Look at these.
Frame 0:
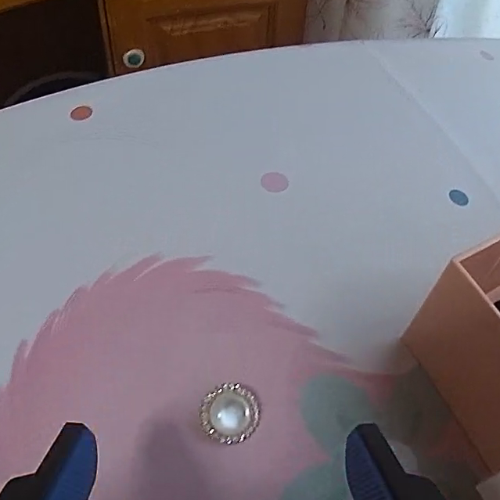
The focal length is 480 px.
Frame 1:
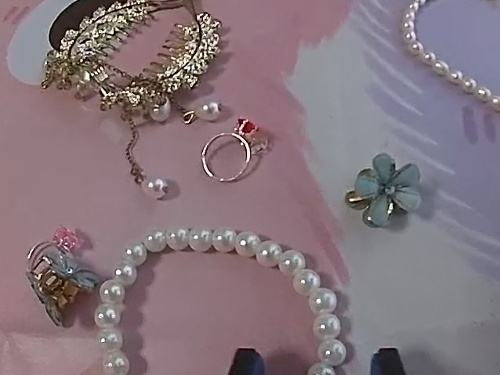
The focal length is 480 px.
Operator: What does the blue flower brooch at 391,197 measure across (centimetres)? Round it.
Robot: 2cm.
